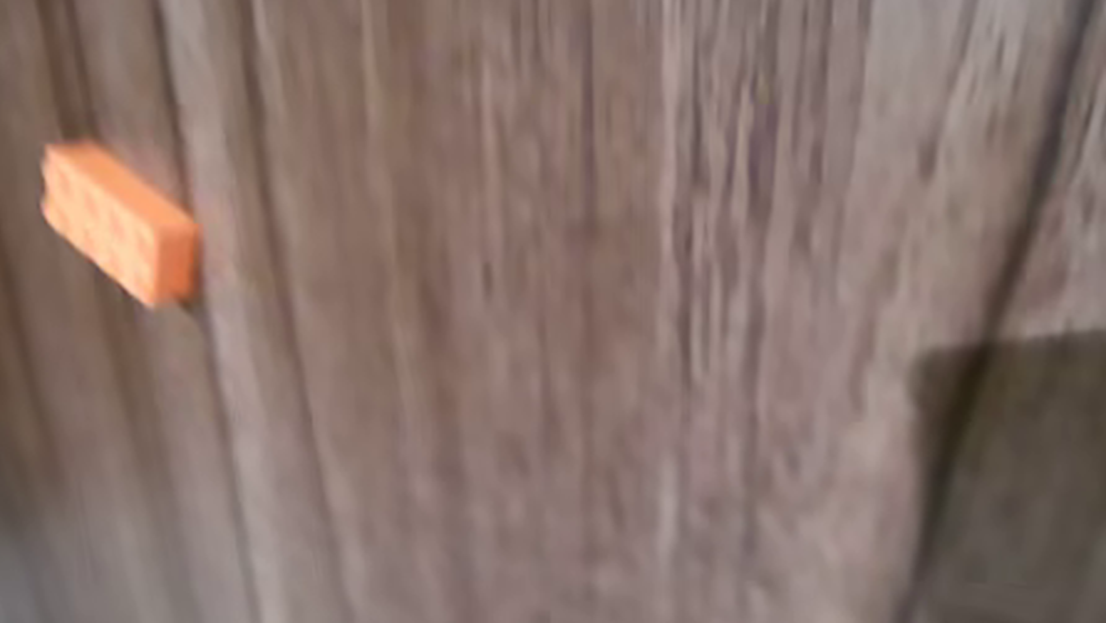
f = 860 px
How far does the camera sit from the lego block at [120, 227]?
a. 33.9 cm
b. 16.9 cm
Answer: b. 16.9 cm
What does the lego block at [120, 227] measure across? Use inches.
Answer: 0.8 in.
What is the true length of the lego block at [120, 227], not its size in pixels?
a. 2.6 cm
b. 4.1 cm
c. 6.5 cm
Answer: b. 4.1 cm
